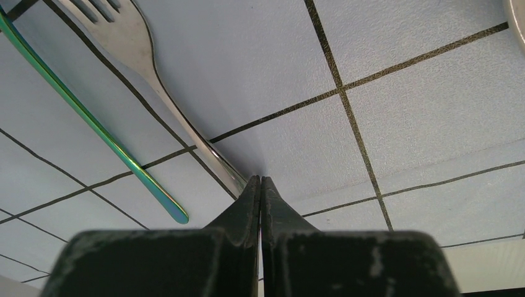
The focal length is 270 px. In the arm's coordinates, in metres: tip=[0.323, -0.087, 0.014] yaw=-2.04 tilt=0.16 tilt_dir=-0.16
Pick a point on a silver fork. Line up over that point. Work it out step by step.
Silver fork: pixel (117, 27)
Going straight down, the gripper lands at: (261, 174)
Error right in the picture ≈ -0.054 m
Error up in the picture ≈ 0.082 m
Picture right, in the arm's axes = (cos(yaw), sin(yaw)) = (cos(-2.04), sin(-2.04)) = (-0.452, -0.892)
Picture up, in the arm's axes = (-sin(yaw), cos(yaw)) = (0.892, -0.452)
Move = error right × picture right + error up × picture up = -0.054 × (-0.452, -0.892) + 0.082 × (0.892, -0.452) = (0.098, 0.011) m
Target = tip + move = (0.323, -0.087) + (0.098, 0.011) = (0.421, -0.076) m
Distance to move = √(0.098² + 0.011²) = 0.099 m
Lined up before moving (within 0.02 m)? 0.099 ≥ 0.02, so no
